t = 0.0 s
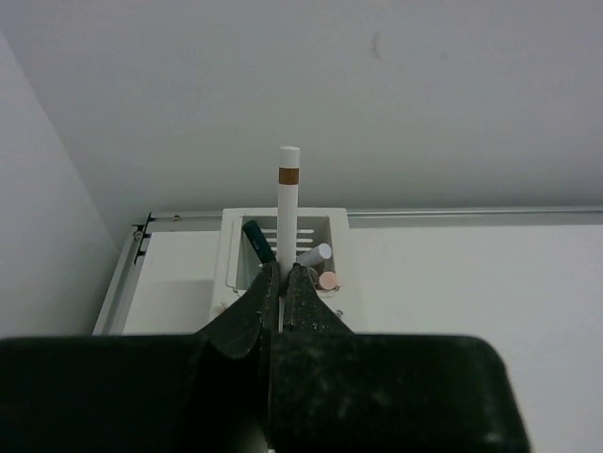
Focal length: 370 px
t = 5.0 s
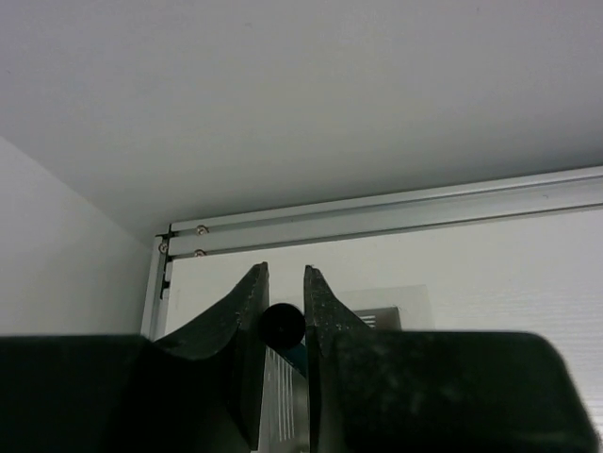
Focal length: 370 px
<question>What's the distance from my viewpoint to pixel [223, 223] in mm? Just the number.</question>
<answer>407</answer>
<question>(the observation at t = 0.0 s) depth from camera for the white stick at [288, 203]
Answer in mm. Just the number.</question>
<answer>133</answer>
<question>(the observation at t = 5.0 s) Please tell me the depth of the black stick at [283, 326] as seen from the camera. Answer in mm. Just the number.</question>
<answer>127</answer>
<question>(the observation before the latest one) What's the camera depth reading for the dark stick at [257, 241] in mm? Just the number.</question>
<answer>306</answer>
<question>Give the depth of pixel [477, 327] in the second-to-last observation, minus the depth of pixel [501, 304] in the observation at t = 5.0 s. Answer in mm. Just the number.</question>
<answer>89</answer>
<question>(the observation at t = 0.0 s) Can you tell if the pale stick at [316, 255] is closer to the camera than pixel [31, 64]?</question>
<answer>Yes.</answer>
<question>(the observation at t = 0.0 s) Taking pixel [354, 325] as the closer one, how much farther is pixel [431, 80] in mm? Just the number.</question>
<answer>176</answer>
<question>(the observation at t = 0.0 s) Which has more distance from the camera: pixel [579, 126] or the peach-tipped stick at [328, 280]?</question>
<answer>pixel [579, 126]</answer>
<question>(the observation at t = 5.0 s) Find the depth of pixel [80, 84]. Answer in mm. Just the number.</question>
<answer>279</answer>
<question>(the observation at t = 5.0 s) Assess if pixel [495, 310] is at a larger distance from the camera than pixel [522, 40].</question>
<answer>Yes.</answer>
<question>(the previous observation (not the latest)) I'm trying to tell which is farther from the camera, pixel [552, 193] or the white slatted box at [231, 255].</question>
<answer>pixel [552, 193]</answer>
